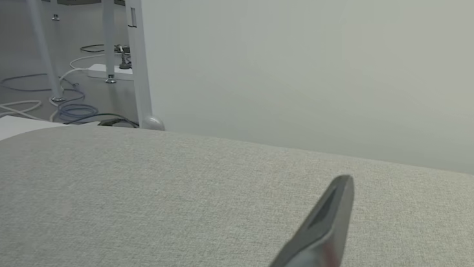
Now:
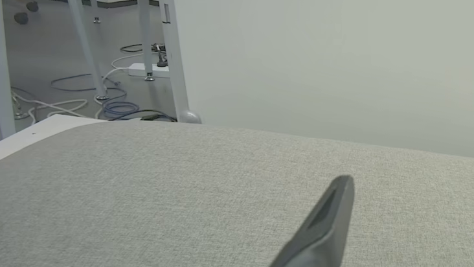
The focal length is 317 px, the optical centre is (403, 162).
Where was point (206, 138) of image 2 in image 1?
[170, 145]
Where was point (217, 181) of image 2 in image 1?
[180, 189]
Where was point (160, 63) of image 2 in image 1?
[123, 65]
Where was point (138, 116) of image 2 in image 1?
[96, 120]
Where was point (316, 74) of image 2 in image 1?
[287, 84]
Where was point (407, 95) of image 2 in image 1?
[377, 107]
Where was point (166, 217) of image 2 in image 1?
[125, 225]
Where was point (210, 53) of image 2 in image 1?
[177, 59]
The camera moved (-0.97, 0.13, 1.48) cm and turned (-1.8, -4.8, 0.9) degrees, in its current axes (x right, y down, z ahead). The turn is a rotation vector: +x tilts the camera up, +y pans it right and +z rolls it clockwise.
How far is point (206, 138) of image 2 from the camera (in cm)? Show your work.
Match in image 1: (170, 145)
Lens distortion: too large to triangulate
Depth by eye ≈ 39.7 cm
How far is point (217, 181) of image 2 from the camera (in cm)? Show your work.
Match in image 1: (180, 189)
Lens distortion: small
Without the rotation = (180, 189) rotated by (1.8, 4.8, -0.9) degrees = (218, 181)
Parallax in x = 218 - 217 = 1 px, too small to triangulate
Depth by eye ≈ 31.7 cm
